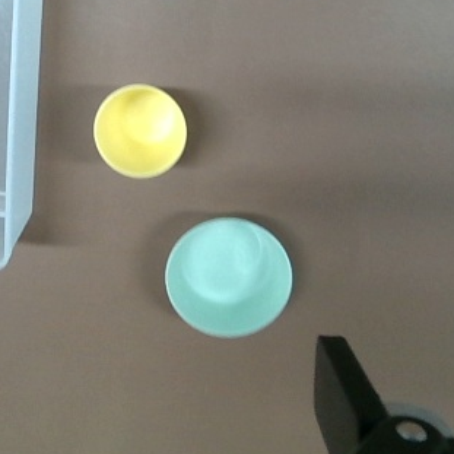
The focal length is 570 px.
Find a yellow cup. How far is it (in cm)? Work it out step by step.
Position in the image: (140, 129)
Edge pixels: (94, 131), (186, 131)
Size in pixels = 186 - 94 = 92 px
True size ~ 8.7 cm
Depth = focal length * true size / size in pixels = 570 * 8.7 / 92 = 53.9 cm
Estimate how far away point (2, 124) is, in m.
0.554
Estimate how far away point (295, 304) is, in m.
0.590
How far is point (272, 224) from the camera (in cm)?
57.2
